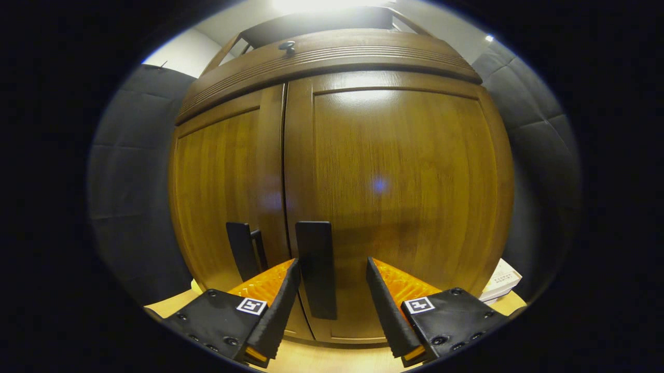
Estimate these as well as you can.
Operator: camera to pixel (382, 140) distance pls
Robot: 5.8 inches
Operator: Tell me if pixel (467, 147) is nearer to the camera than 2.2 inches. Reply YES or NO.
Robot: NO
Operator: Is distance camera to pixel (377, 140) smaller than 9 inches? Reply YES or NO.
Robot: YES
